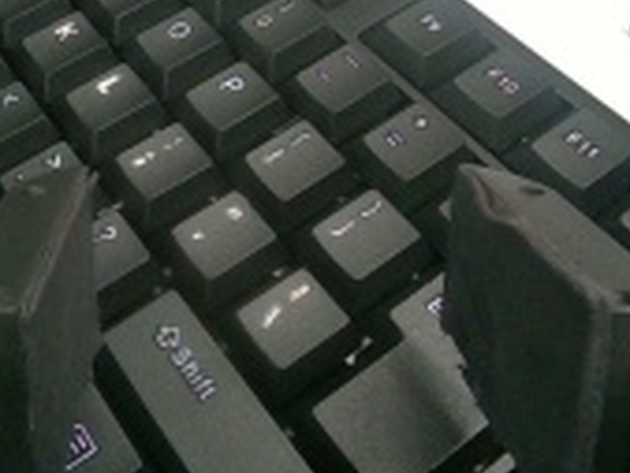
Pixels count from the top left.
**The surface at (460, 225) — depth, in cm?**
9.7 cm

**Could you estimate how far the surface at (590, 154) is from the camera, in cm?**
14.5 cm

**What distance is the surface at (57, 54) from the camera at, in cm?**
15.6 cm

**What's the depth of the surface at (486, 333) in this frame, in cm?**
9.2 cm

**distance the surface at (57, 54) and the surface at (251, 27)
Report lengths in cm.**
3.9 cm

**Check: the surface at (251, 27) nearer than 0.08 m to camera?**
nope

